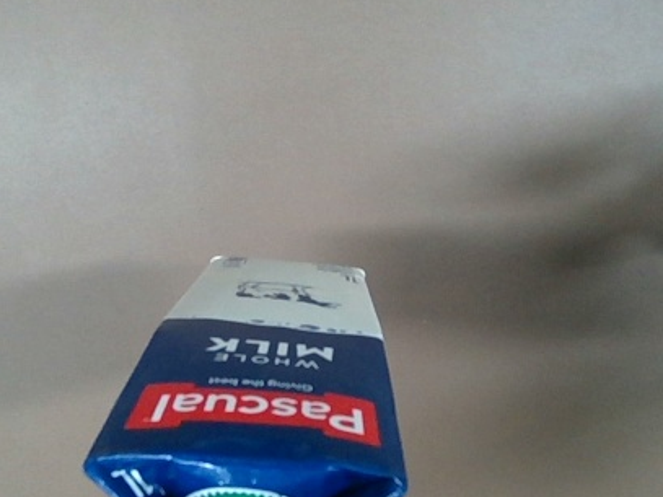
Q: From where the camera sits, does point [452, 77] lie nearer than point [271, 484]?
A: No
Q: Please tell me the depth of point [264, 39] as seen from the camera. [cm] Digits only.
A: 47.1
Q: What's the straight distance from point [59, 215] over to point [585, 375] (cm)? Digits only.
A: 44.9
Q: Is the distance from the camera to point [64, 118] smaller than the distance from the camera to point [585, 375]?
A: Yes
